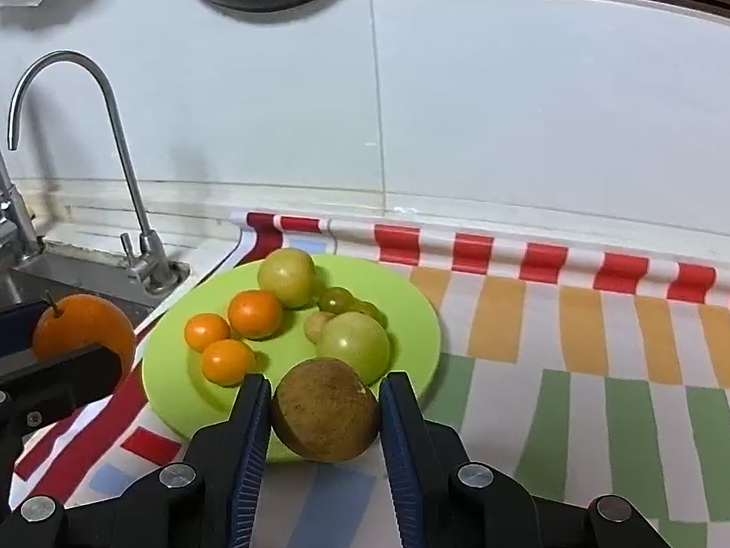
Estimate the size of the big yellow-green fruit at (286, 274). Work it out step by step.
Physical size ≈ 4.7 cm
Edges: (286, 248), (286, 307)
Apparent size = 307 - 248 = 59 px
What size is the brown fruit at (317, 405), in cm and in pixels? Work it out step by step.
Physical size ≈ 2.7 cm
Edges: (286, 374), (363, 451)
Apparent size = sqrt((363 - 286)^2 + (451 - 374)^2) = 109 px
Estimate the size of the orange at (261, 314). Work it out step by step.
Physical size ≈ 4.2 cm
Edges: (227, 314), (282, 314)
Apparent size = 282 - 227 = 55 px
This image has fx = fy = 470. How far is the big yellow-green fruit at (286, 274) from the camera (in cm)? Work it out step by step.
Depth = focal length * physical size / apparent size = 470 * 4.7 / 59 = 37.4 cm
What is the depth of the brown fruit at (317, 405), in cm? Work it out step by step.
Depth = focal length * physical size / apparent size = 470 * 2.7 / 109 = 11.6 cm
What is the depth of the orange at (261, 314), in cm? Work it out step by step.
Depth = focal length * physical size / apparent size = 470 * 4.2 / 55 = 35.9 cm
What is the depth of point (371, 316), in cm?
33.9
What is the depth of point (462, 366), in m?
0.319
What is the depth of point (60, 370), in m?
0.123
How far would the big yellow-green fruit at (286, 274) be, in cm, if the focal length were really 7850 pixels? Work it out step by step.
Depth = focal length * physical size / apparent size = 7850 * 4.7 / 59 = 625.3 cm
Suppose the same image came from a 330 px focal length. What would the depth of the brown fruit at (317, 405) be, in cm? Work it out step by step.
Depth = focal length * physical size / apparent size = 330 * 2.7 / 109 = 8.2 cm
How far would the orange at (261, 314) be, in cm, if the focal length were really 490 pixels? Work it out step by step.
Depth = focal length * physical size / apparent size = 490 * 4.2 / 55 = 37.4 cm
